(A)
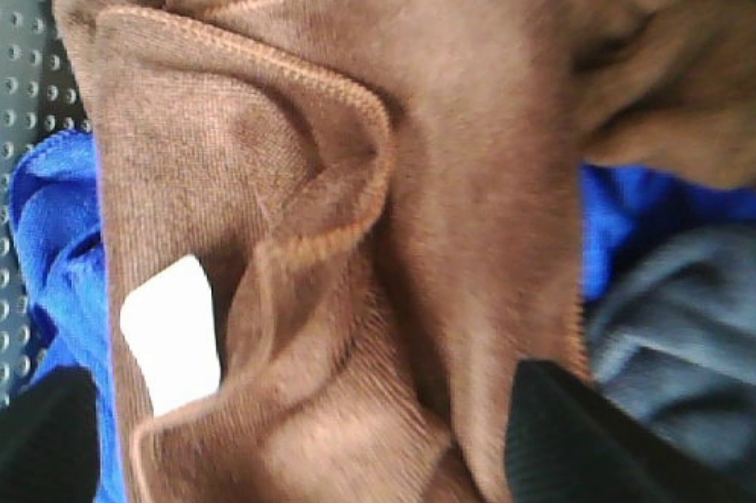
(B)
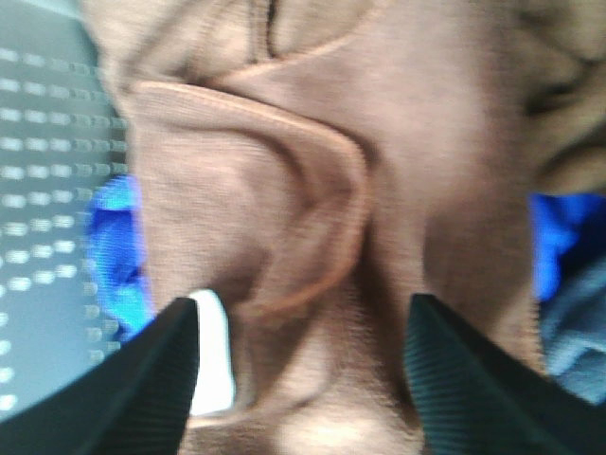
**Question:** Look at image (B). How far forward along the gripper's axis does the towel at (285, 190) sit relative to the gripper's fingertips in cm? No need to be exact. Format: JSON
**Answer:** {"answer_cm": 5}

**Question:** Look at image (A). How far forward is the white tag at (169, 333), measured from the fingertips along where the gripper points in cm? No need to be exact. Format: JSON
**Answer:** {"answer_cm": 6}

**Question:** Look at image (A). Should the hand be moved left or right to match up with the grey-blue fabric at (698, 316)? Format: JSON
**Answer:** {"answer": "right"}

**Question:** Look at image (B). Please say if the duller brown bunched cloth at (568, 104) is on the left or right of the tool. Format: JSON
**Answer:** {"answer": "right"}

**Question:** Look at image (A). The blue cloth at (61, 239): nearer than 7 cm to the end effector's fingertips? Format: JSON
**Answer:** {"answer": false}

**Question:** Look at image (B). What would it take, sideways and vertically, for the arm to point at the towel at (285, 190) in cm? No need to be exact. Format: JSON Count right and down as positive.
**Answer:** {"right_cm": 0, "down_cm": -2}

